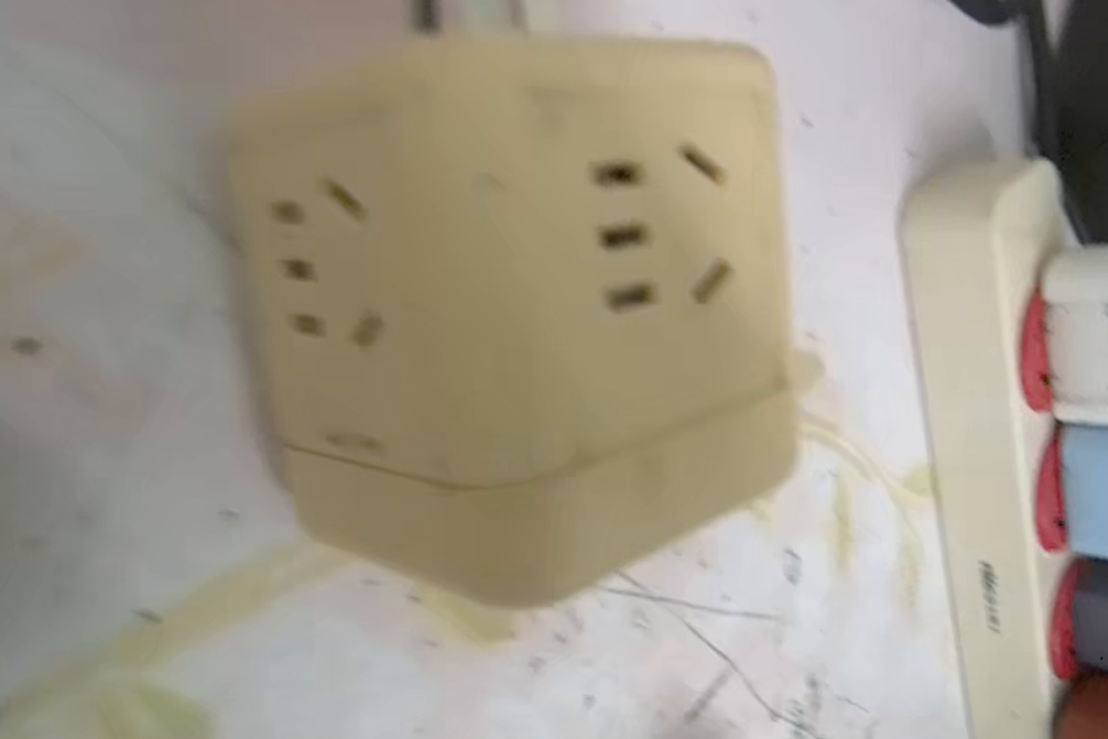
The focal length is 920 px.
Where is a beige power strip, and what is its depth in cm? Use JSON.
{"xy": [511, 232], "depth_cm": 9.4}
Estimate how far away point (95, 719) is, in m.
0.12
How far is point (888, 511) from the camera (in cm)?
27.3
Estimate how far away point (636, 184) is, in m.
0.11
